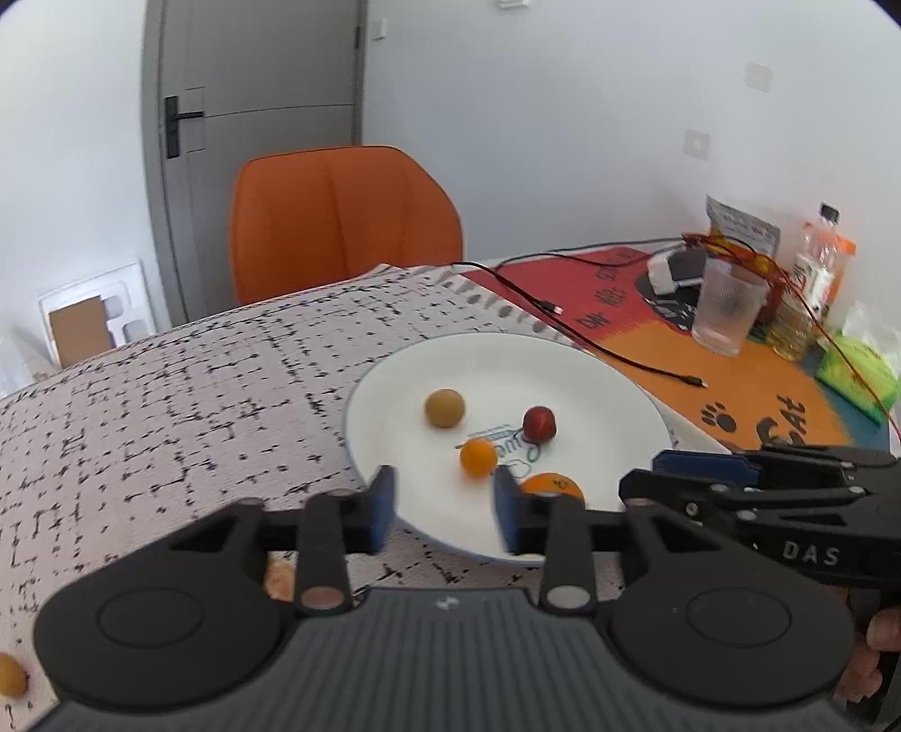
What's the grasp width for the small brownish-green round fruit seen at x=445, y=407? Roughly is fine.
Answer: roughly 3 centimetres
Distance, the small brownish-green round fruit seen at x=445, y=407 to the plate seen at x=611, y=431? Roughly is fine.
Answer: roughly 12 centimetres
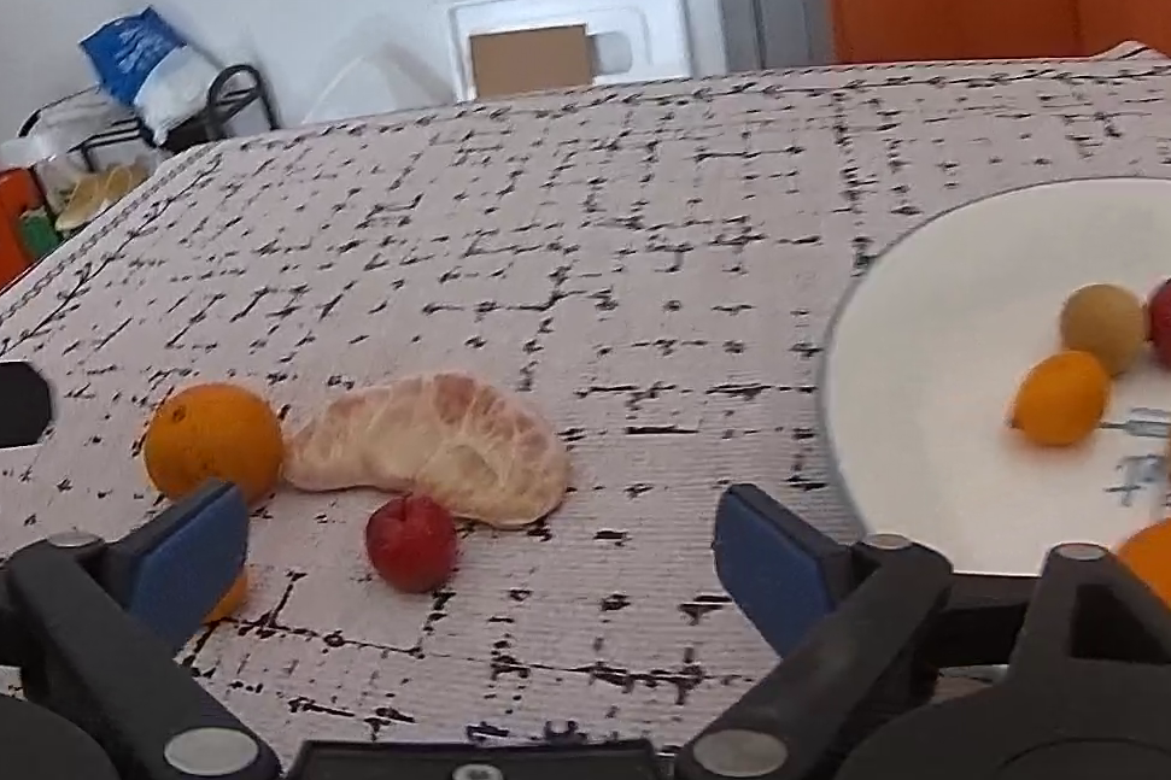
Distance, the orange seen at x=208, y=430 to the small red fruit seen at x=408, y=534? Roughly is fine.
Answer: roughly 7 centimetres
